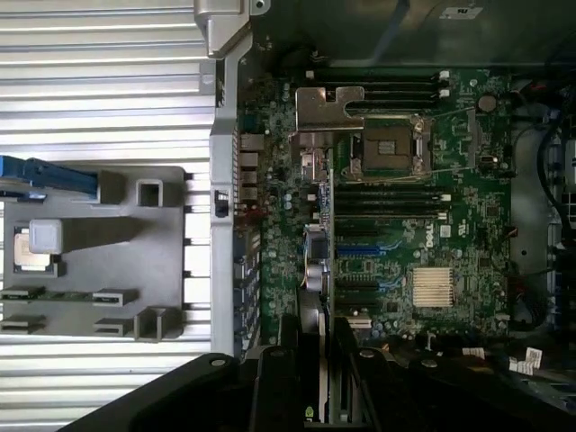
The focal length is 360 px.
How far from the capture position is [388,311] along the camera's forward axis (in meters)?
0.403

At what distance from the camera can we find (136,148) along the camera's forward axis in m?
0.431

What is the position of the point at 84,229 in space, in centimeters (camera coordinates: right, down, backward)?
(-18.7, 0.8, -32.4)

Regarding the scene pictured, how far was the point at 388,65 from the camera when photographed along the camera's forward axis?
39.4 centimetres

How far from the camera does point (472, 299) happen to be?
40.1 cm

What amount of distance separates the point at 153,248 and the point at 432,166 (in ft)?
1.117

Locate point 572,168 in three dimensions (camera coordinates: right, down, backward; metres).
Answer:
(0.261, -0.047, -0.320)

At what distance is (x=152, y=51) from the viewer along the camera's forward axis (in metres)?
0.426

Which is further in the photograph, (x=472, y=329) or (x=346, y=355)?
(x=472, y=329)

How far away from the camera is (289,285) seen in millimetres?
407

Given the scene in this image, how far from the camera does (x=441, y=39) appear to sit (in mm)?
336

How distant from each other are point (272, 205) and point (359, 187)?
101 millimetres

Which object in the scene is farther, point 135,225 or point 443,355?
point 135,225

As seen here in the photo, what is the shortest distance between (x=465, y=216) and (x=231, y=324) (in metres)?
0.293

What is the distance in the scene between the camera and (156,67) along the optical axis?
0.427m

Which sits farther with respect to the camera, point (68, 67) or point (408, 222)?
point (68, 67)

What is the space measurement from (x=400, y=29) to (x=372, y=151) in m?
0.125
